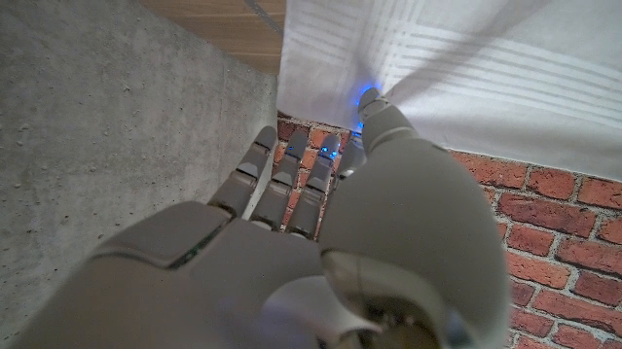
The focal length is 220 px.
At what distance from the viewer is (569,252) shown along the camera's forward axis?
19.50 inches

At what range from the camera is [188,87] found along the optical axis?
0.505 m

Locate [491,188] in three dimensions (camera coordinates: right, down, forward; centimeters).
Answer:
(45.6, 3.3, 53.8)

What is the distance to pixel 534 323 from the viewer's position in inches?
21.15

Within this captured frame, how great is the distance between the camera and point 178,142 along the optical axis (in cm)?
50.5

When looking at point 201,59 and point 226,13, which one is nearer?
point 226,13

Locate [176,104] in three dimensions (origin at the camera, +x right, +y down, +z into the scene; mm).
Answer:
(-294, -141, 486)

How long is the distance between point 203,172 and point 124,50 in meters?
0.283

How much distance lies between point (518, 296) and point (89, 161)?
974 millimetres

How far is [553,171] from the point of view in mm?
492

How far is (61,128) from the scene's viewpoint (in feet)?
1.085

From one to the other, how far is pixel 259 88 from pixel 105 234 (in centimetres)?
54.0

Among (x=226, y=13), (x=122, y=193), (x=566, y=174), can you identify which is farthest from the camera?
(x=566, y=174)

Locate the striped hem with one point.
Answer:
(467, 68)

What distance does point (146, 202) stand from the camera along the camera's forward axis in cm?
46.1

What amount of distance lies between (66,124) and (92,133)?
0.031m

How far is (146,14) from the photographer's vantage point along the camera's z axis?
15.90 inches

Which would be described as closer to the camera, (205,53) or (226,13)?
(226,13)
